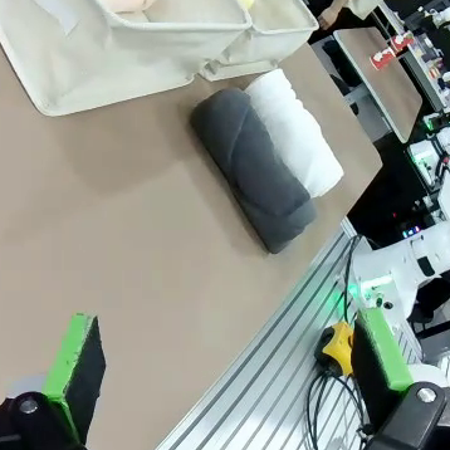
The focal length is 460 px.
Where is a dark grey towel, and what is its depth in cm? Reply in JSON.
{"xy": [277, 205], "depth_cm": 56.4}
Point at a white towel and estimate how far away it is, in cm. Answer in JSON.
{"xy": [293, 130], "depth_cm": 68.4}
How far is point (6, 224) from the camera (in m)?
0.356
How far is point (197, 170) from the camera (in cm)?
57.0
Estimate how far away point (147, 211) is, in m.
0.480
